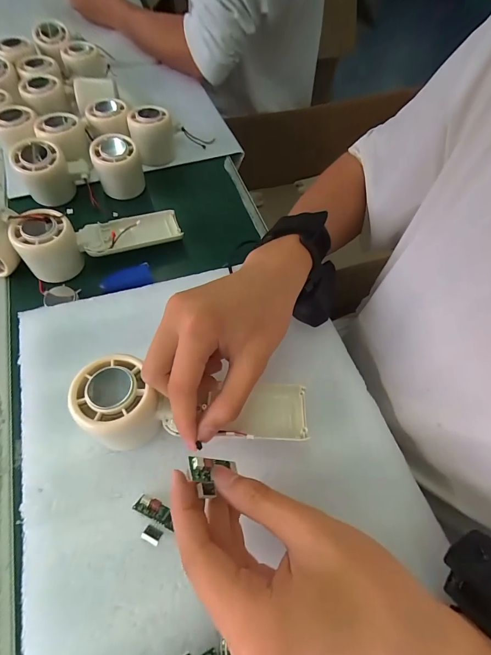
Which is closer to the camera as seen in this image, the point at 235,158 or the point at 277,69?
the point at 235,158

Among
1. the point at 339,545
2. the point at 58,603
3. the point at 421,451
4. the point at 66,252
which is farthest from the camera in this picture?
the point at 66,252

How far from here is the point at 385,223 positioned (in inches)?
11.51

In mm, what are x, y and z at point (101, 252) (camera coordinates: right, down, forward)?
(-155, -81, 353)

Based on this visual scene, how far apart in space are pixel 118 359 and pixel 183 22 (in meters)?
0.634

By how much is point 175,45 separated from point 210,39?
4.01 inches

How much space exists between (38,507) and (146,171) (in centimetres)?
40.8

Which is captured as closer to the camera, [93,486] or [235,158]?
[93,486]

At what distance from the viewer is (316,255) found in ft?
0.888

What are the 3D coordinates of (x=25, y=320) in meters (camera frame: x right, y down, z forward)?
(-0.198, -0.006, 0.296)

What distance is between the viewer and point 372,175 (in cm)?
29.2

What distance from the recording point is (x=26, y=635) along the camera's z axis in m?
0.194

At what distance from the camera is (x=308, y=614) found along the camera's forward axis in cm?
14.1

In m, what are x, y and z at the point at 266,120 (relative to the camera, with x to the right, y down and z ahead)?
(0.041, -0.413, 0.655)

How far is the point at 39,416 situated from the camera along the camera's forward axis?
25.7 centimetres

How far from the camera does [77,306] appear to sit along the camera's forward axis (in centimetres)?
31.1

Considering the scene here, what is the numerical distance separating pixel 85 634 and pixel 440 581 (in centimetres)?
22.3

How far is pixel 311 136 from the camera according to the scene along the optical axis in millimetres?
725

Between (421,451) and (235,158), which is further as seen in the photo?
(235,158)

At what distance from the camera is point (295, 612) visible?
0.140m

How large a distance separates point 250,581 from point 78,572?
0.429 ft

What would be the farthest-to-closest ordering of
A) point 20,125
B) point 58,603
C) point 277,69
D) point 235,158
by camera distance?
point 277,69 → point 235,158 → point 20,125 → point 58,603

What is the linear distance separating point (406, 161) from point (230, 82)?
0.572 m
